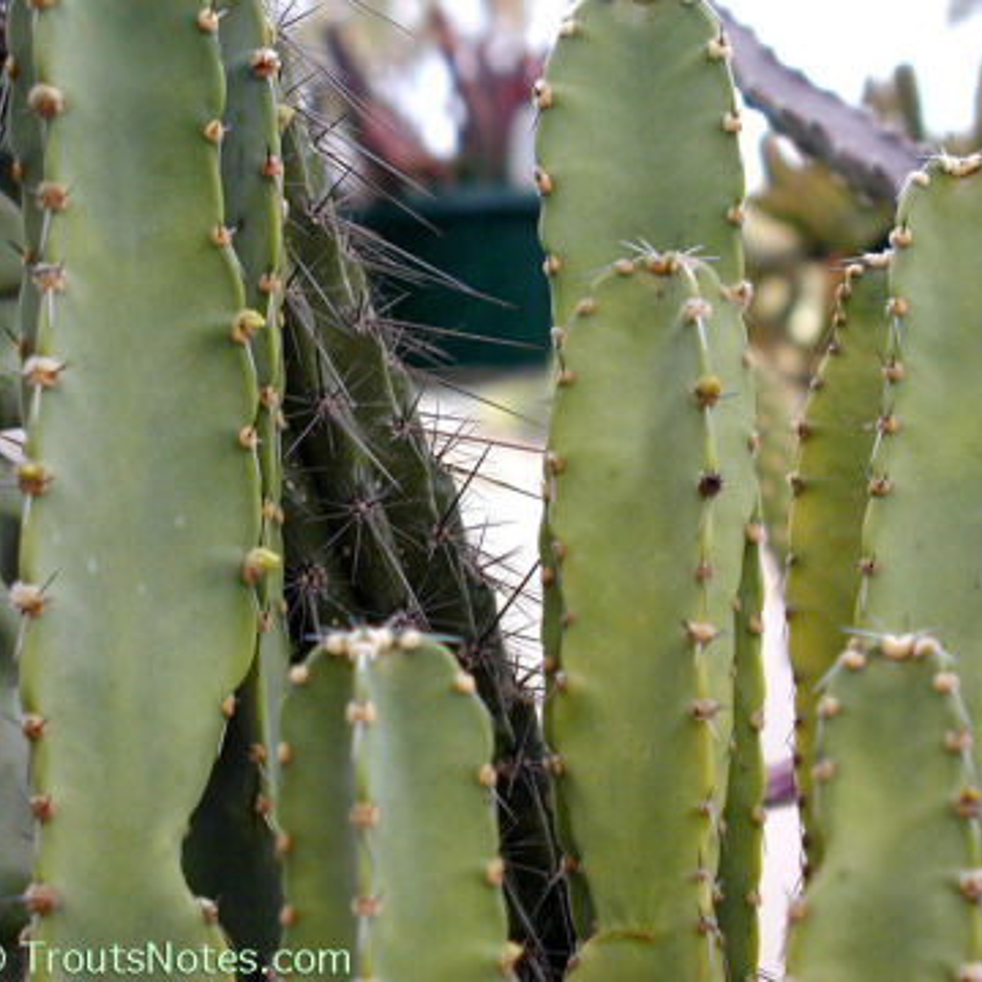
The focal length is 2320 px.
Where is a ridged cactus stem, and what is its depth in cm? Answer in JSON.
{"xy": [399, 522], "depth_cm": 74.5}
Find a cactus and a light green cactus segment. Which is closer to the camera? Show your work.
Cactus: at (833, 506), depth: about 76.5 cm
Light green cactus segment: at (972, 465), depth: about 69.1 cm
Depths: 69.1 < 76.5
Answer: light green cactus segment
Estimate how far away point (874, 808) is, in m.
0.602
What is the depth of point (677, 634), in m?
0.656
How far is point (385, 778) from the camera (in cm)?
58.3
